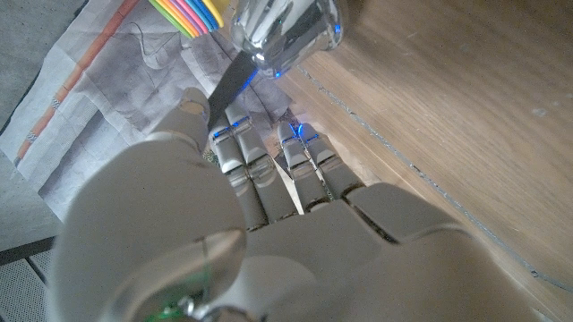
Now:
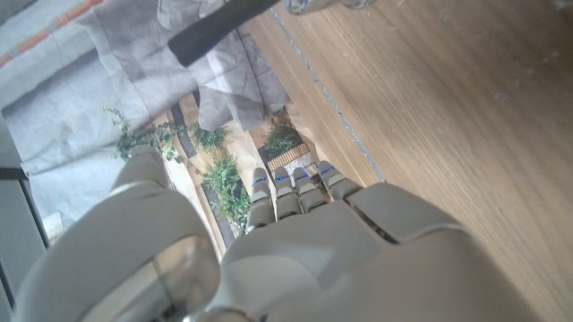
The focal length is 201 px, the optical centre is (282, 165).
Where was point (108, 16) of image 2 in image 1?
[100, 75]
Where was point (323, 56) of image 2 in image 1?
[326, 69]
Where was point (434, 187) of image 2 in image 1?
[473, 174]
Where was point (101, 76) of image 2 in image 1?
[112, 134]
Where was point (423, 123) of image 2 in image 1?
[451, 126]
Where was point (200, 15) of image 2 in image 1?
[183, 45]
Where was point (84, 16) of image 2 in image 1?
[79, 83]
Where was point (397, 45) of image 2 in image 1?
[412, 66]
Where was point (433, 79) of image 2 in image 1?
[459, 94]
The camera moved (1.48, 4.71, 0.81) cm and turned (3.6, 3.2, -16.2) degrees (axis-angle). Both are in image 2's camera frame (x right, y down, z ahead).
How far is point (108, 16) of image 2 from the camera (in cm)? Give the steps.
Same point in image 1: (100, 75)
Lens distortion: small, but non-square pixels can throw off triangulation
Depth by eye ≈ 65.7 cm
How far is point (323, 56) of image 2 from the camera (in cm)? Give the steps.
Same point in image 1: (326, 69)
Lens distortion: small, but non-square pixels can throw off triangulation
Depth by eye ≈ 24.1 cm
